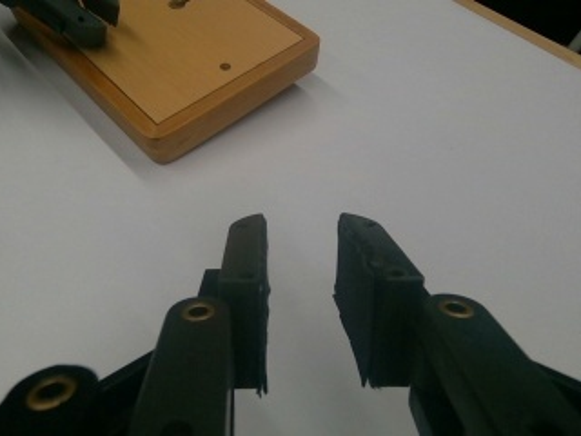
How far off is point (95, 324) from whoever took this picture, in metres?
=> 0.150m
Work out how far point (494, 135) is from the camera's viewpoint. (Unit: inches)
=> 10.6in
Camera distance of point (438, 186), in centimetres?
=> 23.1cm
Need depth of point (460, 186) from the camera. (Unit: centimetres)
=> 23.4cm
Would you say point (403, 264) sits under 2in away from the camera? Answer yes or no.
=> No
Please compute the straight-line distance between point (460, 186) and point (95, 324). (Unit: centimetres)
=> 20.3cm
